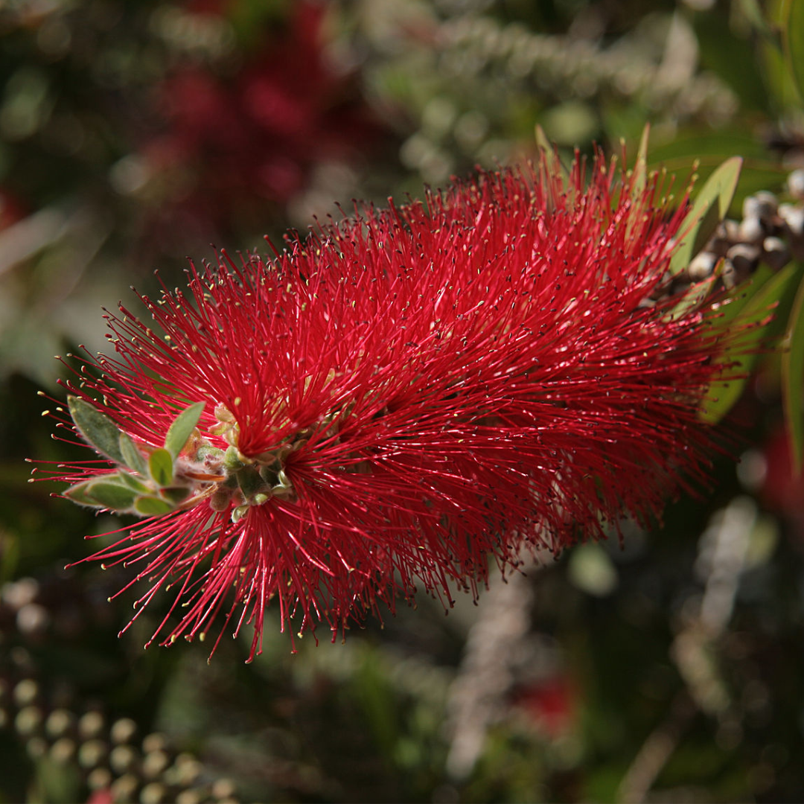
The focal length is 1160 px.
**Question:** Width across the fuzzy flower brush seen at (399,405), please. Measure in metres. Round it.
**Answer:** Approx. 0.06 m

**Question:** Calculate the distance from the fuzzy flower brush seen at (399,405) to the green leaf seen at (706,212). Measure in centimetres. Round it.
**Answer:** Approx. 6 cm

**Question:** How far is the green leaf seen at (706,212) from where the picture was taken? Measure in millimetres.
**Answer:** Approx. 190 mm

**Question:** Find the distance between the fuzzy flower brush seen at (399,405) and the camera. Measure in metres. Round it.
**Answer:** Approx. 0.18 m

